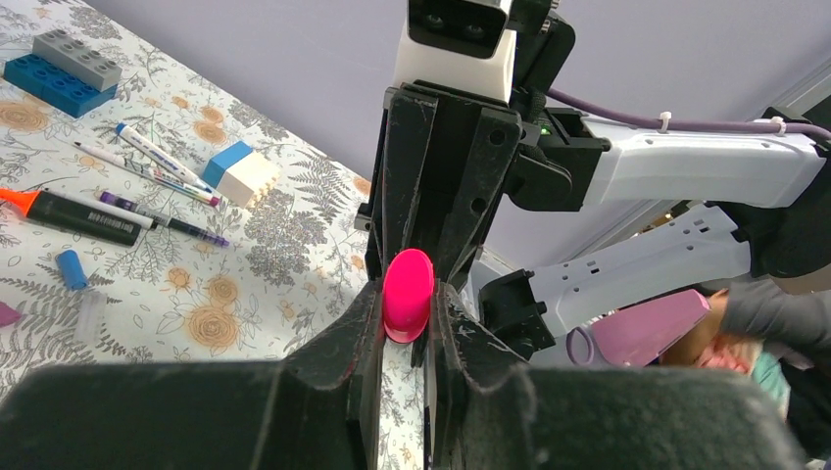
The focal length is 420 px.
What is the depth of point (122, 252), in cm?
36.1
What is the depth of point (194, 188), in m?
0.445
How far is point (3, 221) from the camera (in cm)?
31.8
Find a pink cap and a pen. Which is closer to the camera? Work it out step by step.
Pink cap: pixel (408, 281), depth ~ 12.9 cm
Pen: pixel (166, 220), depth ~ 40.1 cm
Compare the depths: 12.9 < 40.1
Closer to the camera: pink cap
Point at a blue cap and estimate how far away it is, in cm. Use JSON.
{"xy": [68, 259], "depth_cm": 32.1}
